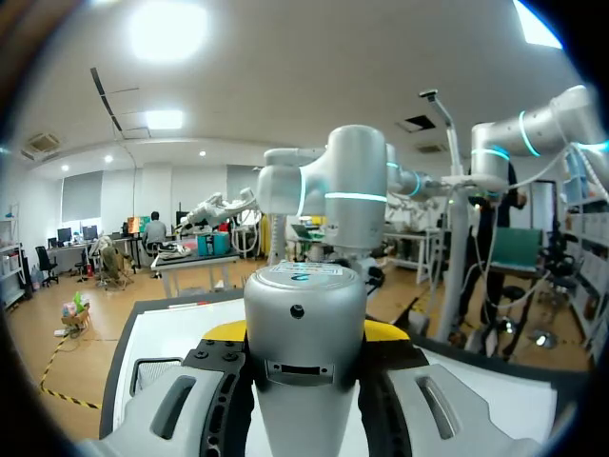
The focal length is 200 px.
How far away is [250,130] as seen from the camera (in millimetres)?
3264

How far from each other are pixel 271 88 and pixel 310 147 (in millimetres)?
2340

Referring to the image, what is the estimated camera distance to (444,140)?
3054 millimetres

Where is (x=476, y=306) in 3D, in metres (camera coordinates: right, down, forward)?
(2.049, 0.865, 1.732)

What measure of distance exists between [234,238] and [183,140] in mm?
2579

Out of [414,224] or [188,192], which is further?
[188,192]

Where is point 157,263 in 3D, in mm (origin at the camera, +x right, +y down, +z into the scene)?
(-1121, 203, 1169)

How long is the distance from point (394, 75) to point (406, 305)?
8.755 feet

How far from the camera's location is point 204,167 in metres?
4.25

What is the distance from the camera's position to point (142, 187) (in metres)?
3.33

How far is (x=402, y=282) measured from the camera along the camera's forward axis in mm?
2844

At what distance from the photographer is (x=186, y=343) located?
0.36 metres

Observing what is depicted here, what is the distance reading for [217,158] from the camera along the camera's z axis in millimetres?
4231

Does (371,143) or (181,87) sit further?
(181,87)

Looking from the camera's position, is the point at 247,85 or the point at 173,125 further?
the point at 173,125

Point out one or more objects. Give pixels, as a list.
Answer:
- probe (305, 351)

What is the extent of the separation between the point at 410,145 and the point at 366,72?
2552 mm

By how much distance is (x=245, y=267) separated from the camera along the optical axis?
12.796 feet
